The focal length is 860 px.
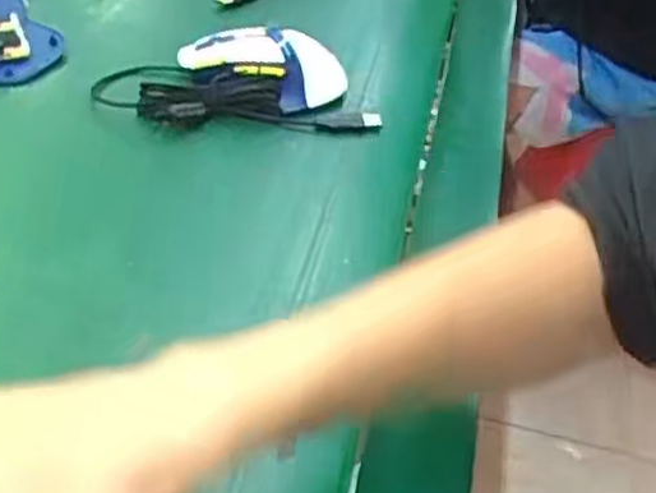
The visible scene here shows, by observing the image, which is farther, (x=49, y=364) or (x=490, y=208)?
(x=490, y=208)

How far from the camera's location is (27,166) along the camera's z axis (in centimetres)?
52.4

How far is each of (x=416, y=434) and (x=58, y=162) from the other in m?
0.285

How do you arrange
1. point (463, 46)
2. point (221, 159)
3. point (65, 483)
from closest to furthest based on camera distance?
point (65, 483)
point (221, 159)
point (463, 46)

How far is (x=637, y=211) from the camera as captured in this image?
363 millimetres

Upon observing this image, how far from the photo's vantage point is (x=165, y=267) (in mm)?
476

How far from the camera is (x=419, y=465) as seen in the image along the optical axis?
1.270ft

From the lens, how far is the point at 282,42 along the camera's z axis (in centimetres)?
59.8

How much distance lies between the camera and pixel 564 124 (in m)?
1.196

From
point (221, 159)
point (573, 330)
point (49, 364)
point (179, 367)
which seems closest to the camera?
point (179, 367)

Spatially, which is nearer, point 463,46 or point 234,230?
point 234,230

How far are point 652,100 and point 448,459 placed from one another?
0.902m

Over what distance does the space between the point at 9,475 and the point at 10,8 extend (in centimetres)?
46.2

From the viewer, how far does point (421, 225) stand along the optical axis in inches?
21.92

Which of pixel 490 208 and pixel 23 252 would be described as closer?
pixel 23 252

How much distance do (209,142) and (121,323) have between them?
16.3 centimetres

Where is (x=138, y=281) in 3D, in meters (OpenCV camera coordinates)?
(-0.104, 0.019, 0.465)

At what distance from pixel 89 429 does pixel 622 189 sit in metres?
0.236

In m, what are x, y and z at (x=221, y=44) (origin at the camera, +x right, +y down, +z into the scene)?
(-0.075, -0.143, 0.599)

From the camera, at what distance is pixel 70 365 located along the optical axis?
0.432m

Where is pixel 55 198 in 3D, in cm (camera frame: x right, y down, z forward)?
(-16.1, -2.8, 49.8)

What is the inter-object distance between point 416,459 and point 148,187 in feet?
0.779

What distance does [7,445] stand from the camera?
277 millimetres
